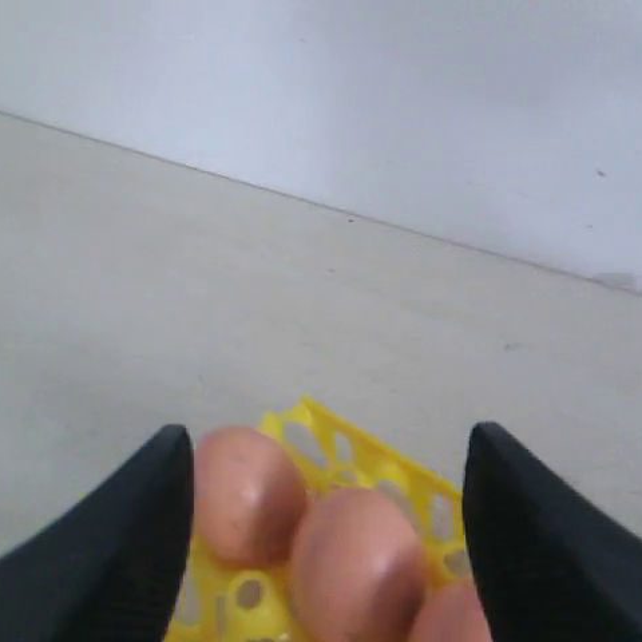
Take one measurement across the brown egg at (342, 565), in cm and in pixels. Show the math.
Actual size ~ 4.2 cm
Edges: (290, 565), (427, 565)
Apparent size = 427 - 290 = 137 px
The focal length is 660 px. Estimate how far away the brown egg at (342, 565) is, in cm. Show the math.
Distance from the camera = focal length * actual size / apparent size = 660 * 4.2 / 137 = 20.2 cm
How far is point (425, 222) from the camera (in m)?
0.39
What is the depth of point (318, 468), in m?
0.27
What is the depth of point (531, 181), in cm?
33.1
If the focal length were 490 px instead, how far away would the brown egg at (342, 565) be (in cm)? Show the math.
Distance from the camera = focal length * actual size / apparent size = 490 * 4.2 / 137 = 15.0 cm
